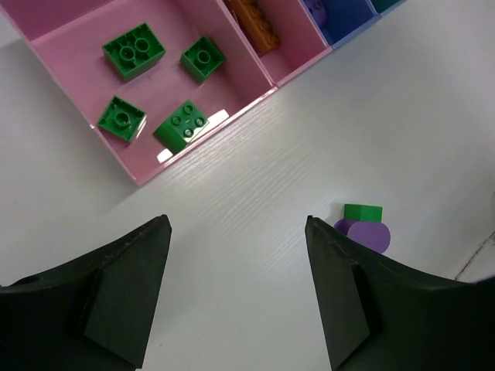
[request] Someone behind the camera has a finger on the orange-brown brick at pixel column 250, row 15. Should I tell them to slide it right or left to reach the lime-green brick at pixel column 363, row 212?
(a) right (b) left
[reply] a
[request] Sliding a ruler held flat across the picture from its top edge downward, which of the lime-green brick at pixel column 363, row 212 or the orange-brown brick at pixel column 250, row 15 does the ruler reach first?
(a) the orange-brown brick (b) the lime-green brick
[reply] a
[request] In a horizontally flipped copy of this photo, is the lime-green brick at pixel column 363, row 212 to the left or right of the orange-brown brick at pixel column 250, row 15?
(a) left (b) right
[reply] a
